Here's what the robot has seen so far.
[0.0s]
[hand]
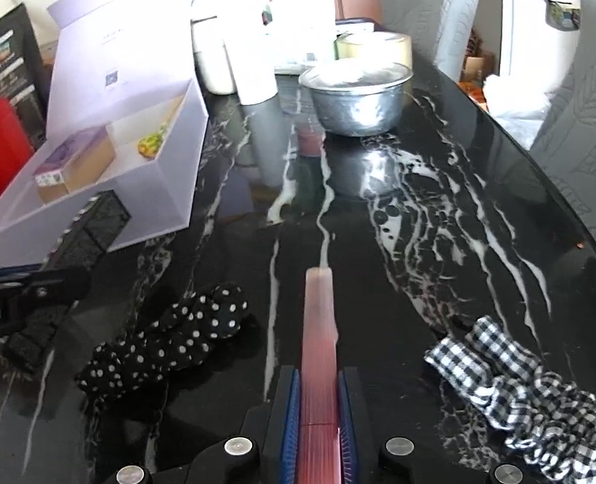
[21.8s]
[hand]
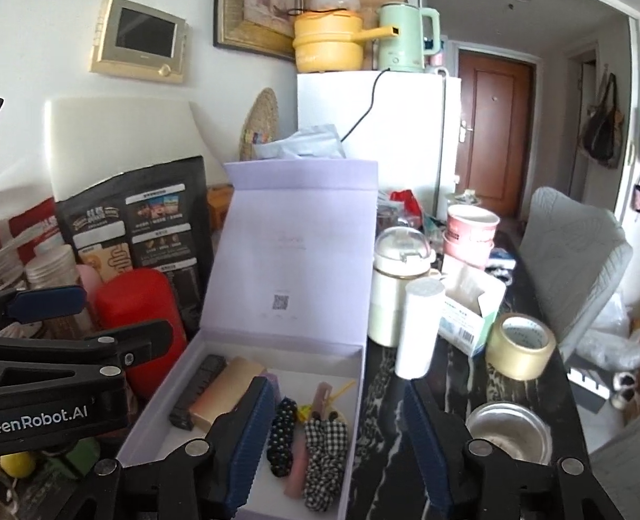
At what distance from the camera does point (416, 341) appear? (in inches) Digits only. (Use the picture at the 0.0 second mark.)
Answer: 6.1
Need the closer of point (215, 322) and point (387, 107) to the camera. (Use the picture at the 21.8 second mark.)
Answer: point (215, 322)
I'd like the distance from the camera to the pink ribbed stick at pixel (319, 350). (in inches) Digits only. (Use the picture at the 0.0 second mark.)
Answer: 4.8
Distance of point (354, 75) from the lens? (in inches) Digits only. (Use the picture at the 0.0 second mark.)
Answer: 12.9
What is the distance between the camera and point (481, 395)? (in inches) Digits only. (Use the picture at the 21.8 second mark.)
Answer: 14.1
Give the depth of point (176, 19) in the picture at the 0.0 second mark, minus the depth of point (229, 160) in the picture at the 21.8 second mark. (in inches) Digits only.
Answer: -16.7
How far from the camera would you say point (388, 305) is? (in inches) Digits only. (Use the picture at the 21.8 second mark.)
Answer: 16.2
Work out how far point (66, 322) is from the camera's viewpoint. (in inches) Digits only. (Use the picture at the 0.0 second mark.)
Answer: 8.2
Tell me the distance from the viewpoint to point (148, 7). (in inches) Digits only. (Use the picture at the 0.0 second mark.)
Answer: 15.6
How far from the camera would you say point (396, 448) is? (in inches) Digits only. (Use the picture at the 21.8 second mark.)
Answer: 11.8
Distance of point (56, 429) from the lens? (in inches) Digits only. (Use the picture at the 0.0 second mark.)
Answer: 5.8
